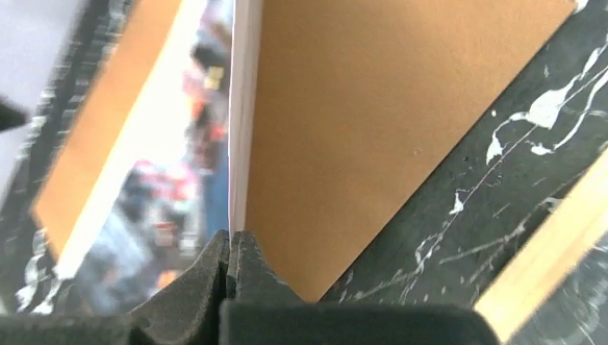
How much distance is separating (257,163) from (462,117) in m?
0.136

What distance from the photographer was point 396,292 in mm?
260

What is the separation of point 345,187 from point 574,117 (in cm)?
12.1

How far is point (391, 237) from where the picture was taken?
26.5cm

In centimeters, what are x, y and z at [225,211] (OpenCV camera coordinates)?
(-5.8, 2.8, 32.7)

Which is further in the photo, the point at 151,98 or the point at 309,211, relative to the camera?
the point at 151,98

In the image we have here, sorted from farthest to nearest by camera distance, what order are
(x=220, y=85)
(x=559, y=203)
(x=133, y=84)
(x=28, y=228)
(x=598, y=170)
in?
(x=28, y=228) > (x=133, y=84) > (x=220, y=85) > (x=559, y=203) > (x=598, y=170)

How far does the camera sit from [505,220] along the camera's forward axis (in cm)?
23.6

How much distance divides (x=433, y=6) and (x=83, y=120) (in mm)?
338

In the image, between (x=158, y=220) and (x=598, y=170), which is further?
(x=158, y=220)

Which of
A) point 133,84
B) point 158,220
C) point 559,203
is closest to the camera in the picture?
point 559,203

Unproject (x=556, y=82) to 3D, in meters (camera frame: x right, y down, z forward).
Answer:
(0.121, -0.043, 0.231)

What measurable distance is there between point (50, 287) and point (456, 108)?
42.2 centimetres

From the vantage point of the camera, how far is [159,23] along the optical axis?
384 mm

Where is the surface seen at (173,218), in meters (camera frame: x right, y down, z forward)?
(-0.106, 0.037, 0.354)

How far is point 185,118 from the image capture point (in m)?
0.356

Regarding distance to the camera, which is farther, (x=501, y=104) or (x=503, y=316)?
(x=501, y=104)

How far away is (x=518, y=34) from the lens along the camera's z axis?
24.0 centimetres

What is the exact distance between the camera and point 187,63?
0.361 metres

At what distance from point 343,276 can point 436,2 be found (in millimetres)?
166

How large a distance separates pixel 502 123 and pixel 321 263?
12.9cm

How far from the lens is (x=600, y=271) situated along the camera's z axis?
0.214 metres

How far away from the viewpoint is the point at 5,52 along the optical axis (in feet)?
1.535
